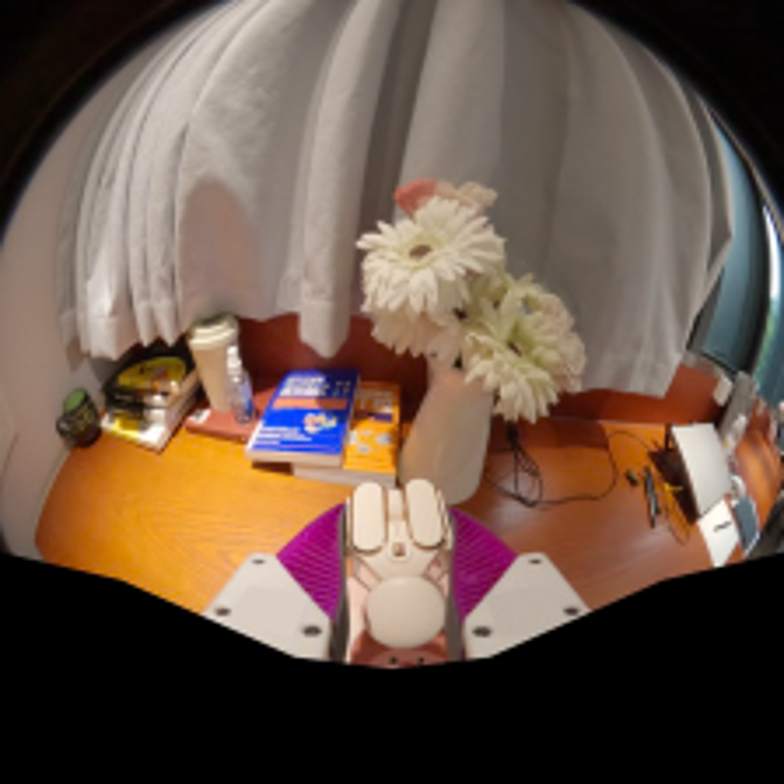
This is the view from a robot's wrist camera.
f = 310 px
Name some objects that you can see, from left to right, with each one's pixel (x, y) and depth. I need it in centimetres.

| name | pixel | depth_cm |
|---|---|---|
| white paper cup | [208, 341] | 39.2 |
| clear spray bottle | [239, 390] | 42.8 |
| blue book | [306, 421] | 44.7 |
| orange book | [372, 442] | 45.1 |
| white flower | [400, 330] | 27.9 |
| pink flower | [411, 197] | 25.0 |
| white flower | [425, 264] | 21.4 |
| white vase | [446, 446] | 36.9 |
| black cable | [523, 460] | 49.8 |
| white flower | [523, 348] | 24.1 |

